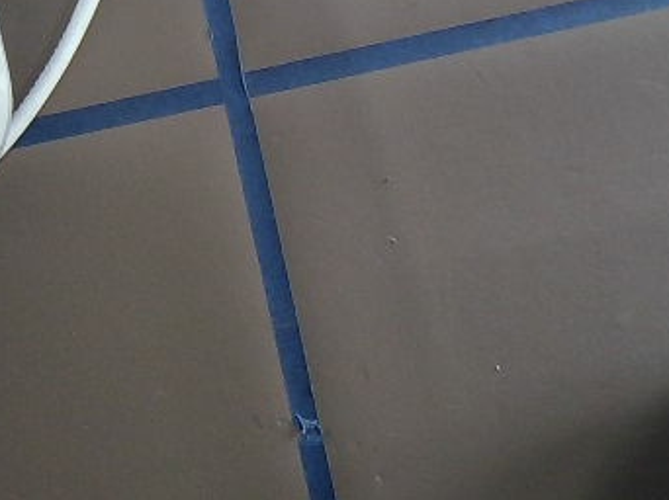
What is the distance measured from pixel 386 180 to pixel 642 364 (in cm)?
12.1

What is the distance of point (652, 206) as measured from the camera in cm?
35.2

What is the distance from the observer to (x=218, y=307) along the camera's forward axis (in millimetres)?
345

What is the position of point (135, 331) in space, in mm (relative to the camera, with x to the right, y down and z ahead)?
(-76, 31, 344)

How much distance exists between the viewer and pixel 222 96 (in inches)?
13.57

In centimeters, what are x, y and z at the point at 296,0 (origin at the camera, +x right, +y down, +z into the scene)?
(-1.4, -9.3, 34.5)

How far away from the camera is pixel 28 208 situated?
0.34 m

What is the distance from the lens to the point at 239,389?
34.5cm

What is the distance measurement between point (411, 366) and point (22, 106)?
17.5 cm

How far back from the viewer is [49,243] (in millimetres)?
342

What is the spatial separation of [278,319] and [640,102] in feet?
0.52

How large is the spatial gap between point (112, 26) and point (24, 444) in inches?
6.41

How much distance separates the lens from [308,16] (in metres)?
0.35

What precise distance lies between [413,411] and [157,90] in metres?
0.16

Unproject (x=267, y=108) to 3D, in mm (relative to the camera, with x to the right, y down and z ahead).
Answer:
(-26, -53, 345)

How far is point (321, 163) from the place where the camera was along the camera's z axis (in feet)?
1.14

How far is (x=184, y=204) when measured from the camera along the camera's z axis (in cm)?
34.4

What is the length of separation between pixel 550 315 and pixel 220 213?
132mm
